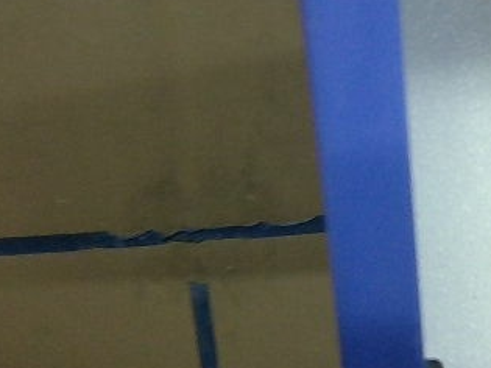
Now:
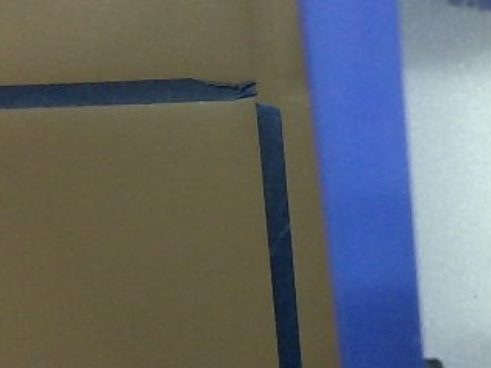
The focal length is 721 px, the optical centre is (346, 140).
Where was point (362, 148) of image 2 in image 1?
moved
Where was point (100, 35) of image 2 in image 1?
out of view
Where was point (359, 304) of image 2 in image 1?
moved
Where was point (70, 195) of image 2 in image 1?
out of view
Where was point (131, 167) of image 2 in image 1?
out of view
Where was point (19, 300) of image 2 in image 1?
out of view
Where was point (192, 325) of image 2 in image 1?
out of view
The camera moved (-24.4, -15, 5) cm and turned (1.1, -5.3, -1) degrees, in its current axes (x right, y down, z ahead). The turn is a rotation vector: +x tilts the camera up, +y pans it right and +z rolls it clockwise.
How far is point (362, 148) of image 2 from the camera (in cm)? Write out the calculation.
Match in image 1: it moved, so can't triangulate
Estimated depth ≈ 9.1 cm
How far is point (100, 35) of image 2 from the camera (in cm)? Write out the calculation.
Match in image 1: out of view, so can't triangulate
Estimated depth ≈ 29.7 cm
